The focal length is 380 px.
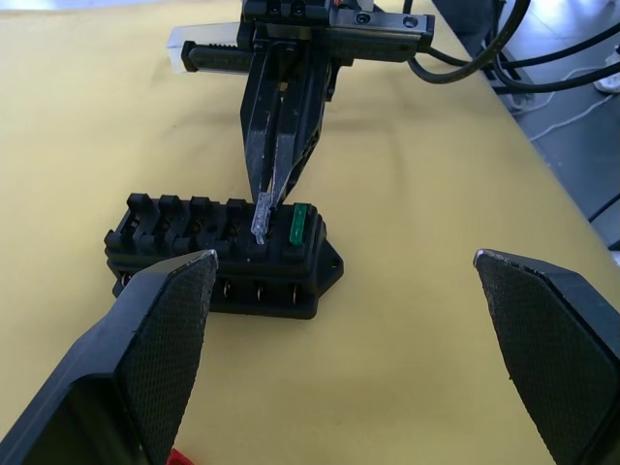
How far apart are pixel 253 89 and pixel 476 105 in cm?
18.2

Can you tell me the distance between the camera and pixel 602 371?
6.0 centimetres

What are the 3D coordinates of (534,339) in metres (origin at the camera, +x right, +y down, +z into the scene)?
(0.046, 0.023, 0.078)

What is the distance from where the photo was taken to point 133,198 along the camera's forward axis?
17.5 cm

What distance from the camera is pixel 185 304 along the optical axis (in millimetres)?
80

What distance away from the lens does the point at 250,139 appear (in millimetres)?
167

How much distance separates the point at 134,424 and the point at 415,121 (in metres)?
0.253

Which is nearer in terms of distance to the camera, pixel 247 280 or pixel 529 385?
pixel 529 385

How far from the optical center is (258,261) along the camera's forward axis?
0.521 feet

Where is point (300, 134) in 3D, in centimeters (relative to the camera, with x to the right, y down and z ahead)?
(-0.4, -4.2, 16.7)

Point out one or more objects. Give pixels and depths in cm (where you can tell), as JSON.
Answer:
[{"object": "green fuse", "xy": [299, 225], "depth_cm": 15.9}, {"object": "clear fuse", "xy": [263, 215]}, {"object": "clear cover", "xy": [205, 35]}]

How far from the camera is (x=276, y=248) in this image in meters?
0.160

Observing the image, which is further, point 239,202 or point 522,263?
point 239,202

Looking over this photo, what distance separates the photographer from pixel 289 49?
17.9cm

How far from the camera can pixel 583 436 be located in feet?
0.211

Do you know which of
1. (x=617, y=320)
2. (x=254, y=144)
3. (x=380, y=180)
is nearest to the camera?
(x=617, y=320)

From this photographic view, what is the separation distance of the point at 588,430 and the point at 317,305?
119 mm
